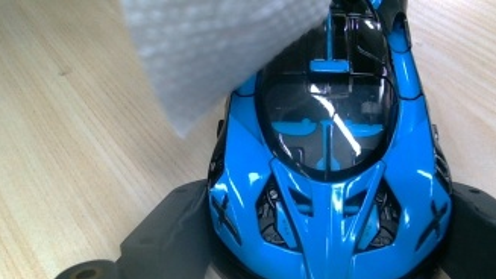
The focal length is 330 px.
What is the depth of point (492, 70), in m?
0.144
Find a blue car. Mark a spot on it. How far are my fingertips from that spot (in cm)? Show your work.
Where the fingertips would meet: pixel (319, 200), depth ≈ 11.2 cm
Blue car: pixel (328, 178), depth ≈ 7.8 cm
Ahead = object depth - fingertip depth = 7.8 - 11.2 = -3.4 cm
Right of the fingertips ≈ -0.1 cm
Down from the fingertips ≈ -0.7 cm
Distance = √(ahead² + right² + down²) = √((-3.4)² + (-0.1)² + (-0.7)²) = 3.5 cm
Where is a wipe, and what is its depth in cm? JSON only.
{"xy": [210, 46], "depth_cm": 9.2}
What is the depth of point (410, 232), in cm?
7.6
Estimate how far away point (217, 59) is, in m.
0.095
